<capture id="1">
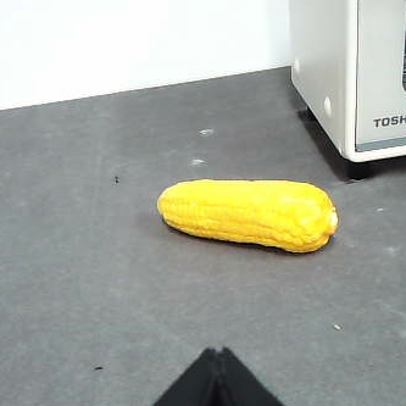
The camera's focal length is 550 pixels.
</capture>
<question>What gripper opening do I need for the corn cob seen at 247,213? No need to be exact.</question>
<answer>about 42 millimetres</answer>
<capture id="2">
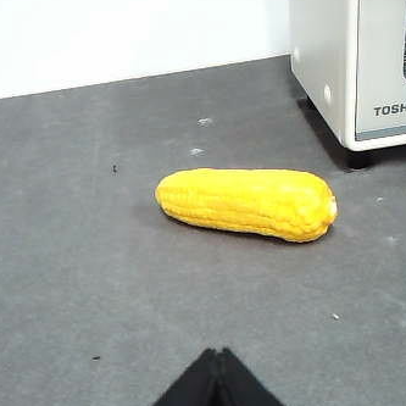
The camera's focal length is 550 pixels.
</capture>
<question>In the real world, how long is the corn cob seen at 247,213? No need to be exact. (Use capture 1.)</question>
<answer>about 131 millimetres</answer>
